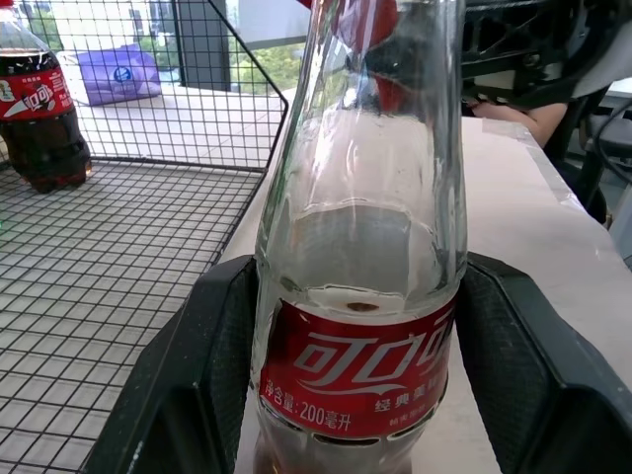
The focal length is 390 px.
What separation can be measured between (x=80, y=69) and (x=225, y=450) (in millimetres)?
637

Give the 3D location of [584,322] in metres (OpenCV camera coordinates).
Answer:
(0.152, 0.048, 0.219)

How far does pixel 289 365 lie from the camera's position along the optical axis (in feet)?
0.279

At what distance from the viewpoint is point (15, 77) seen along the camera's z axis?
0.935 feet

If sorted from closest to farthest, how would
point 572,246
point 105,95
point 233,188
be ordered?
point 572,246 < point 233,188 < point 105,95

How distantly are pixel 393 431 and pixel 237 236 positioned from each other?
8.48 inches

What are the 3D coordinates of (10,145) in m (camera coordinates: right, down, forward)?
(-0.253, -0.077, 0.317)

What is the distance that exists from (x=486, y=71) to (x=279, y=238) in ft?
0.326

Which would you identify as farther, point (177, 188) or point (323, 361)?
point (177, 188)

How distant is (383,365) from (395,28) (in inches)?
2.60

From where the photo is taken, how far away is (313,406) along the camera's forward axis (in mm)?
87

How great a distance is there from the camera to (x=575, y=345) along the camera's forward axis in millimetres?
61

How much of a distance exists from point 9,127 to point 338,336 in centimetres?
35.1

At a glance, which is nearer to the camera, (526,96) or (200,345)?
(200,345)

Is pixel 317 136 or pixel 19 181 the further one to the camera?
pixel 19 181

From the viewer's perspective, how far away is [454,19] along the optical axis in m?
0.076

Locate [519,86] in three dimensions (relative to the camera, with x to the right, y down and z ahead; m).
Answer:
(0.074, -0.056, 0.141)

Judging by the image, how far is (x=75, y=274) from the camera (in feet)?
0.810

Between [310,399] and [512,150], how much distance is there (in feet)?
1.530

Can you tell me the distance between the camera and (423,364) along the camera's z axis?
3.35 inches

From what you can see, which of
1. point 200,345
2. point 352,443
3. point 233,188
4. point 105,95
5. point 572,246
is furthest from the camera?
point 105,95

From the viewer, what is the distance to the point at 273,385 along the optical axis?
9.1 cm

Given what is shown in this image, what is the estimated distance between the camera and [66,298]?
22.7cm
